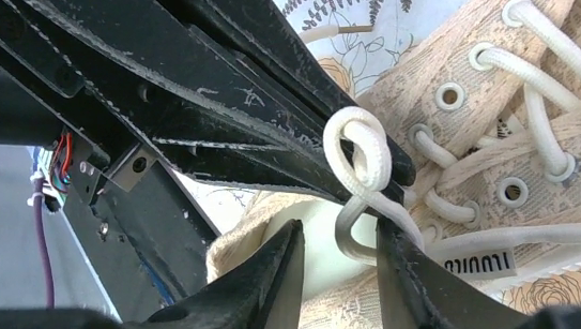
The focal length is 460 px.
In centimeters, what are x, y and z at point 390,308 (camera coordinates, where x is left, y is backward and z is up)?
(-2.3, -10.6, -3.4)

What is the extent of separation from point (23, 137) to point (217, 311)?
41.2 centimetres

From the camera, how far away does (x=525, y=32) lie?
0.13 m

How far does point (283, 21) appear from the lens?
128 mm

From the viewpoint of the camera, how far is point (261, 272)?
98 millimetres

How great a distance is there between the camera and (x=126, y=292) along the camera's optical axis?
378 millimetres

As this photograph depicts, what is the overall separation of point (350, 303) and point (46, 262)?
1.332 feet

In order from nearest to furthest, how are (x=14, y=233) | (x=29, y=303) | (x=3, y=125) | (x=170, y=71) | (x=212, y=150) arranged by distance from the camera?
(x=170, y=71)
(x=212, y=150)
(x=3, y=125)
(x=29, y=303)
(x=14, y=233)

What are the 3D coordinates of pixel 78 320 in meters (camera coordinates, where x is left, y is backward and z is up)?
(0.015, -0.035, -0.011)

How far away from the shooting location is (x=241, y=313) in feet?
0.25

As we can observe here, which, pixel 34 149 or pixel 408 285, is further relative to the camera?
pixel 34 149

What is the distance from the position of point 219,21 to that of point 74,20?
3.4 cm

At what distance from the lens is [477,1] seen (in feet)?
0.46

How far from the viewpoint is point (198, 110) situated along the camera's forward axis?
15.1 cm

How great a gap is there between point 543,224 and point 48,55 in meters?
0.14

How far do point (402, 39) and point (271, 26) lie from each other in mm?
108

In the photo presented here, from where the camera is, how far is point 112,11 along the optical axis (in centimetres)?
10.7

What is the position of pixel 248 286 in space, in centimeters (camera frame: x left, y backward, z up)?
(0.8, -9.0, -2.4)

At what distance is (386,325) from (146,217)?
0.28 metres

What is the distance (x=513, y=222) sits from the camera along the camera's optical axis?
0.412 feet

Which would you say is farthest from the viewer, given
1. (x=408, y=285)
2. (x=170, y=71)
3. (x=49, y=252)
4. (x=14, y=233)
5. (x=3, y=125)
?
(x=14, y=233)

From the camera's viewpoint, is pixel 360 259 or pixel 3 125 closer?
pixel 360 259

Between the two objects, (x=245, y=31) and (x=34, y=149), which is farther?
(x=34, y=149)
